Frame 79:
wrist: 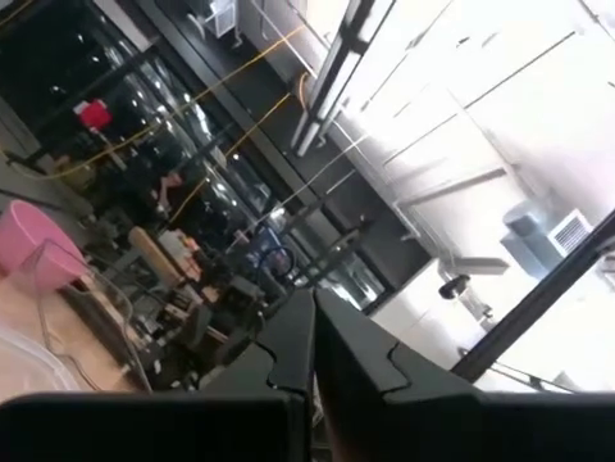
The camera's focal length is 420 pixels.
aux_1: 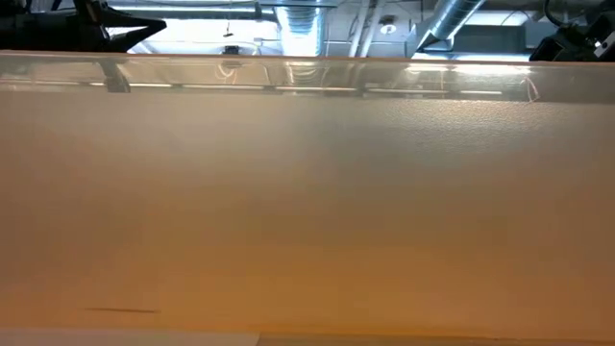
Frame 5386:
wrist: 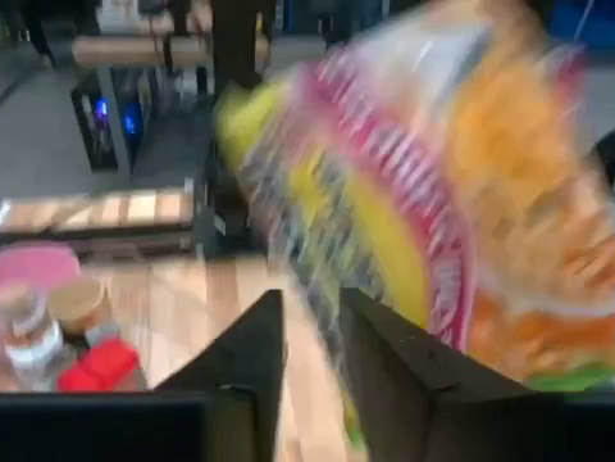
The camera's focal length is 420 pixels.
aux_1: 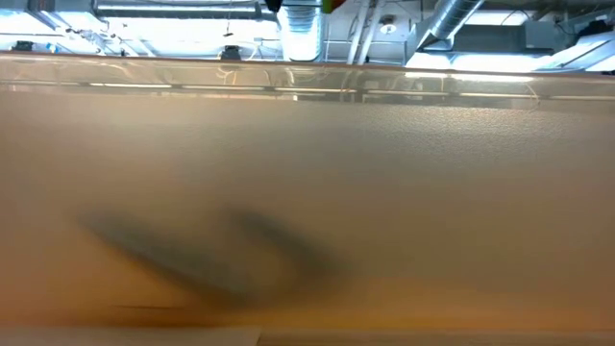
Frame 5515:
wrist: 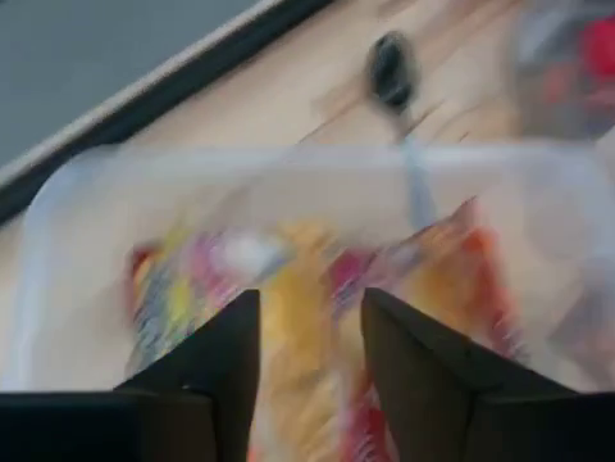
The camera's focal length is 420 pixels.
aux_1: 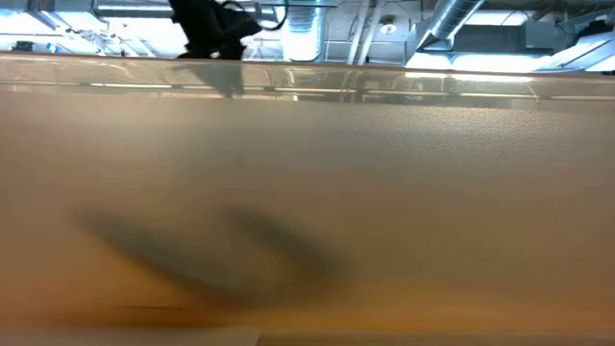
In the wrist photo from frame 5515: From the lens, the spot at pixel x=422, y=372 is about 0.07m away.
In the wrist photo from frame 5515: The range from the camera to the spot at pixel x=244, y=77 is 0.39m.
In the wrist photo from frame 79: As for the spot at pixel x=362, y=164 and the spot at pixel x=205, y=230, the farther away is the spot at pixel x=362, y=164.
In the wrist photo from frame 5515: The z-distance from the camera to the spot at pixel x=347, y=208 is 0.22m.
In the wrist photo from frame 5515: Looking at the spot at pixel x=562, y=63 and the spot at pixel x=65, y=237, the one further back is the spot at pixel x=562, y=63.
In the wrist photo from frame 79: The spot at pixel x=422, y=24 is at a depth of 2.99m.
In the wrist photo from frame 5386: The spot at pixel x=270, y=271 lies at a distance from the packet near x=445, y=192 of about 0.52m.
